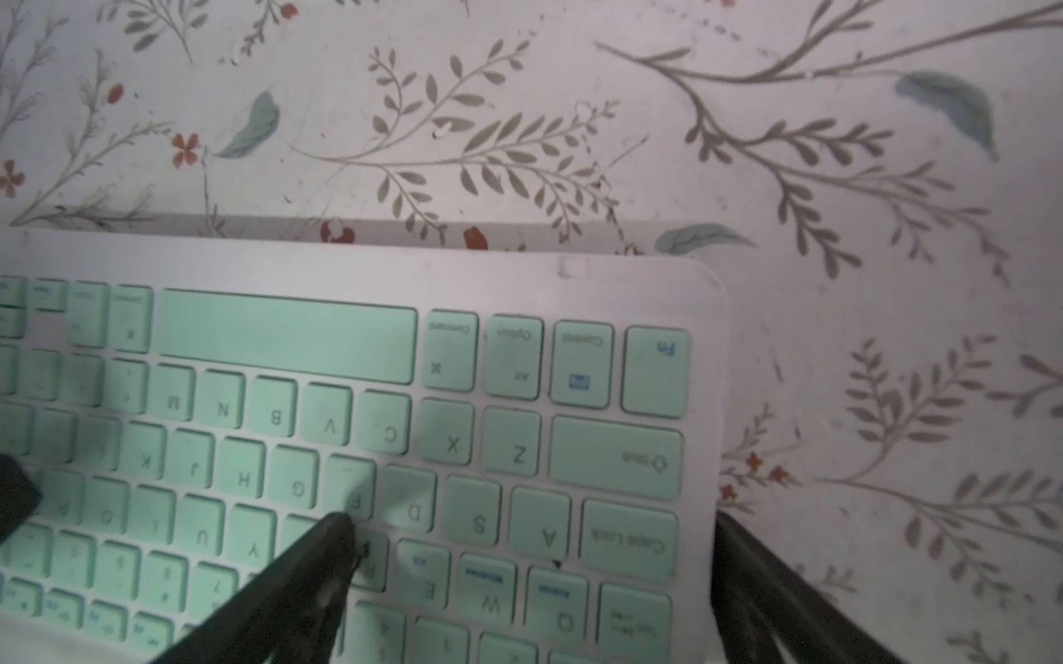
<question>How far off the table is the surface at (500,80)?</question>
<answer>0.0 centimeters</answer>
